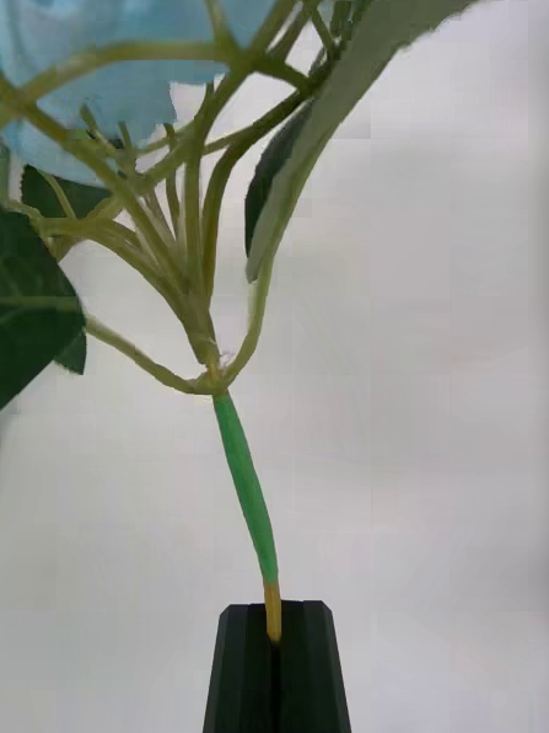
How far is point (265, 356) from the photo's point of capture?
0.244m

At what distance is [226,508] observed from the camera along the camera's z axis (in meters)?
0.266

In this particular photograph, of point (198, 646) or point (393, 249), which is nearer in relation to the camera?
point (393, 249)

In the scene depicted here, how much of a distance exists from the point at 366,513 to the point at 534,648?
5.12 inches

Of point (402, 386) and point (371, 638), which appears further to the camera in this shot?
point (371, 638)

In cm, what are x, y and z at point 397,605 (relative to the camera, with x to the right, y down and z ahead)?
(7.0, 13.7, 27.3)

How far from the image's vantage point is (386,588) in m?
0.271

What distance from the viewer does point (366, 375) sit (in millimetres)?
243

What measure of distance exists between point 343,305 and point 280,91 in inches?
3.91

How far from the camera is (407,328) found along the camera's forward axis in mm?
236

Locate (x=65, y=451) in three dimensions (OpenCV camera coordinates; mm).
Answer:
(-116, 48, 265)

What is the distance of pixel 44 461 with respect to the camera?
0.268 m

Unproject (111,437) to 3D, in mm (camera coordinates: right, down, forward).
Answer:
(-89, 39, 261)

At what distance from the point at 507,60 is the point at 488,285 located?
9.4 cm

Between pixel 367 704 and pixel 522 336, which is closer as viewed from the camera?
pixel 522 336

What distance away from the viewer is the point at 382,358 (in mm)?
240

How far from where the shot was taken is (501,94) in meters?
0.210

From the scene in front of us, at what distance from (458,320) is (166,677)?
0.277 m

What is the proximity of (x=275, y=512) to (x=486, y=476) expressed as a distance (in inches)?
4.45

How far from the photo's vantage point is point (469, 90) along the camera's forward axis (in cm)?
21.0

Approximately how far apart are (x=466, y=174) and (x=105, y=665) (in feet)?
1.142
